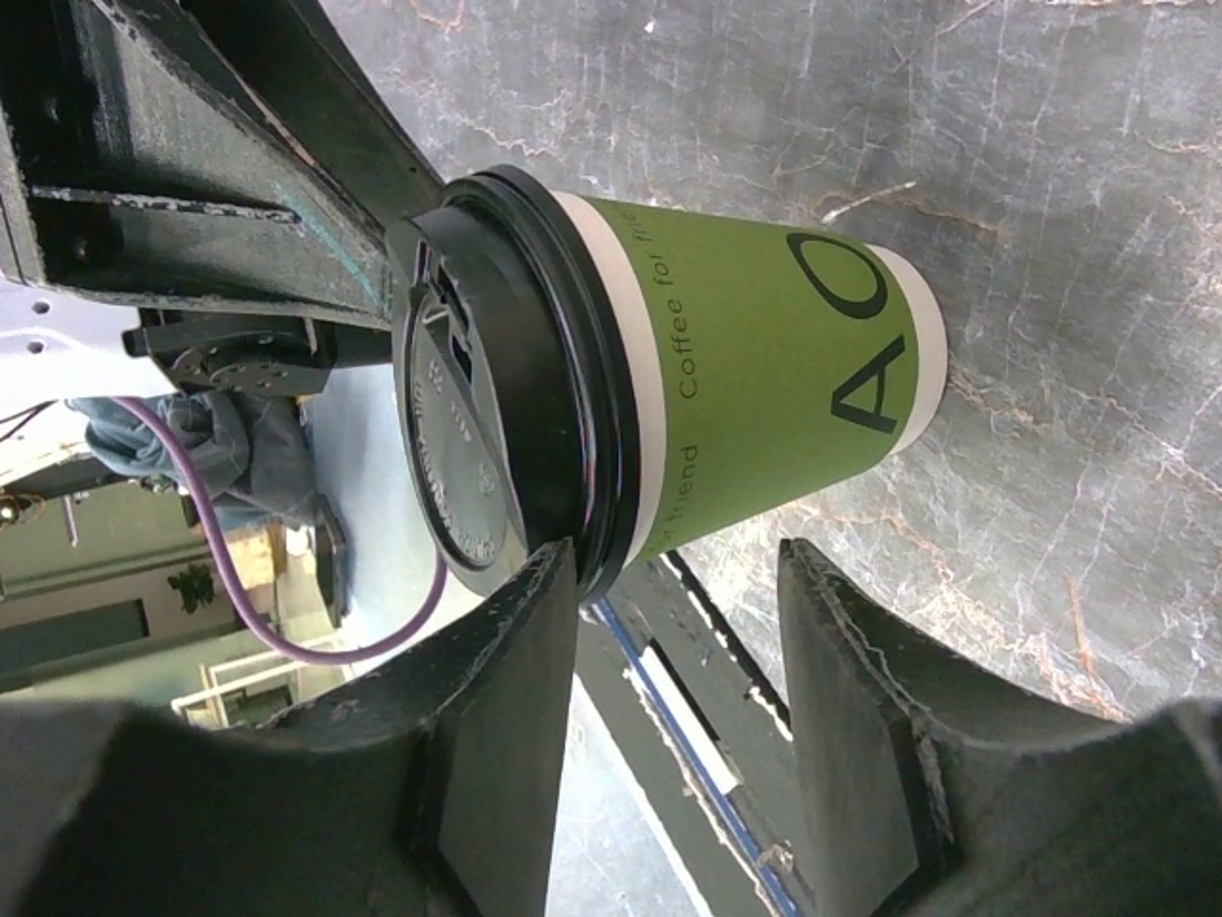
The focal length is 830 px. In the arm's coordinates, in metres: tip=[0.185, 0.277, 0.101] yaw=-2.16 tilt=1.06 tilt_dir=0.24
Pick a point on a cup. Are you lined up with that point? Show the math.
Cup: at (665, 363)
Where the gripper would land, going straight down: (990, 469)
Error right in the picture ≈ -0.007 m
Error up in the picture ≈ 0.034 m
Picture right, in the arm's axes = (cos(yaw), sin(yaw)) = (cos(-2.16), sin(-2.16)) = (-0.556, -0.831)
Picture up, in the arm's axes = (-sin(yaw), cos(yaw)) = (0.831, -0.556)
Move = error right × picture right + error up × picture up = -0.007 × (-0.556, -0.831) + 0.034 × (0.831, -0.556) = (0.032, -0.013) m
New position = tip + move = (0.185, 0.277) + (0.032, -0.013) = (0.217, 0.264) m
Length of the move = √(0.032² + (-0.013)²) = 0.035 m
Lined up (within 0.02 m)? 0.035 ≥ 0.02, so no
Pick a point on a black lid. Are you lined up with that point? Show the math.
Black lid: at (508, 362)
Where the gripper would land, going straight down: (990, 469)
Error right in the picture ≈ -0.015 m
Error up in the picture ≈ 0.035 m
Picture right, in the arm's axes = (cos(yaw), sin(yaw)) = (cos(-2.16), sin(-2.16)) = (-0.556, -0.831)
Picture up, in the arm's axes = (-sin(yaw), cos(yaw)) = (0.831, -0.556)
Move = error right × picture right + error up × picture up = -0.015 × (-0.556, -0.831) + 0.035 × (0.831, -0.556) = (0.037, -0.007) m
New position = tip + move = (0.185, 0.277) + (0.037, -0.007) = (0.222, 0.270) m
Length of the move = √(0.037² + (-0.007)²) = 0.038 m
Lined up (within 0.02 m)? 0.038 ≥ 0.02, so no
